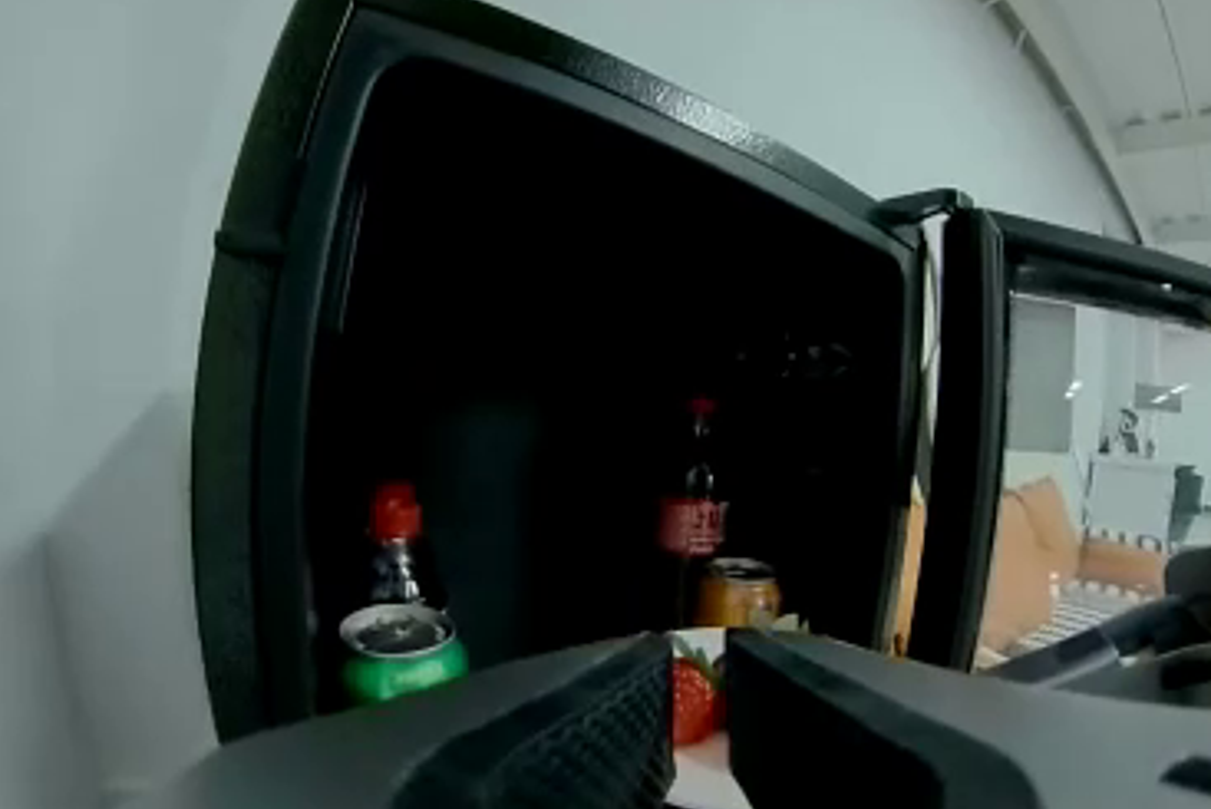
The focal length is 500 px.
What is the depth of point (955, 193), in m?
0.298
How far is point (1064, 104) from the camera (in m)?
2.141
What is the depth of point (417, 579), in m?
0.253
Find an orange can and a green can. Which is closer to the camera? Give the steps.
Orange can: pixel (734, 592), depth ≈ 32.9 cm
Green can: pixel (397, 645), depth ≈ 18.7 cm
Compare the depths: 18.7 < 32.9
Answer: green can
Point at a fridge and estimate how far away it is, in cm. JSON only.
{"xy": [955, 381], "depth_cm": 28.9}
